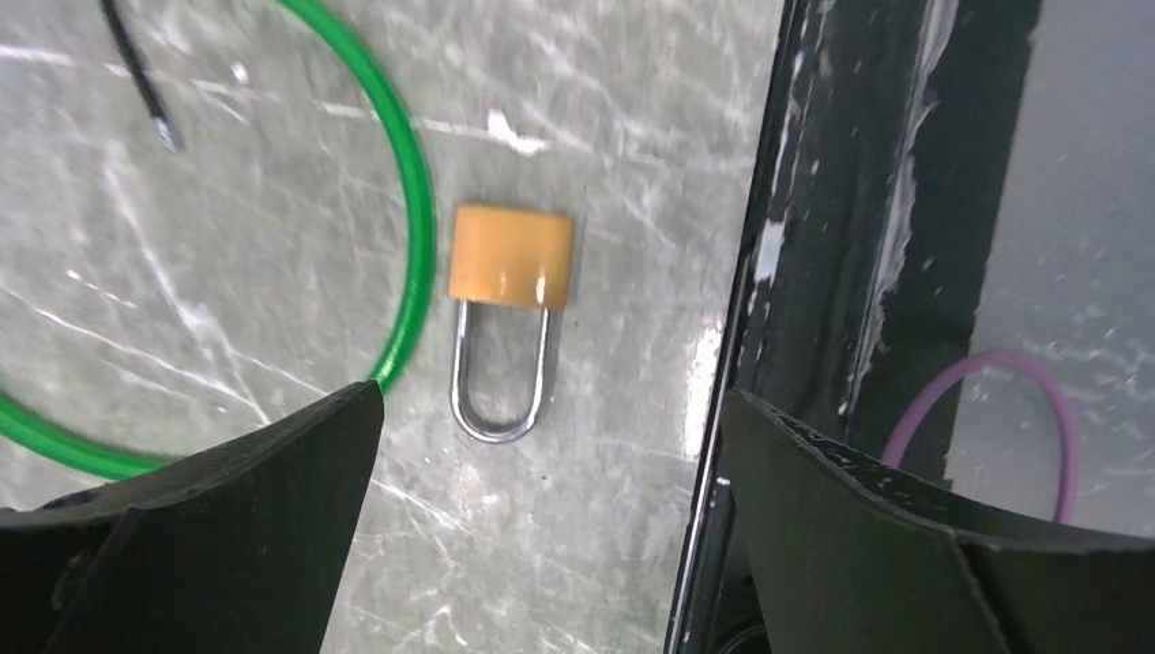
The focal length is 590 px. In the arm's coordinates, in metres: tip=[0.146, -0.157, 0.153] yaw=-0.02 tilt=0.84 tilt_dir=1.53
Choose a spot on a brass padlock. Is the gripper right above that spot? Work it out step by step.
Brass padlock: at (511, 241)
Where the gripper would land: (556, 350)
Gap right in the picture ≈ -0.022 m
Gap up in the picture ≈ 0.053 m
Picture right, in the arm's axes = (cos(yaw), sin(yaw)) = (cos(-0.02), sin(-0.02)) = (1.000, -0.020)
Picture up, in the arm's axes = (-sin(yaw), cos(yaw)) = (0.020, 1.000)
Move = gap right × picture right + gap up × picture up = -0.022 × (1.000, -0.020) + 0.053 × (0.020, 1.000) = (-0.021, 0.053) m
New position = tip + move = (0.146, -0.157) + (-0.021, 0.053) = (0.125, -0.104) m
Distance to move = √((-0.021)² + 0.053²) = 0.057 m
Lined up (within 0.02 m)? 0.057 ≥ 0.02, so no
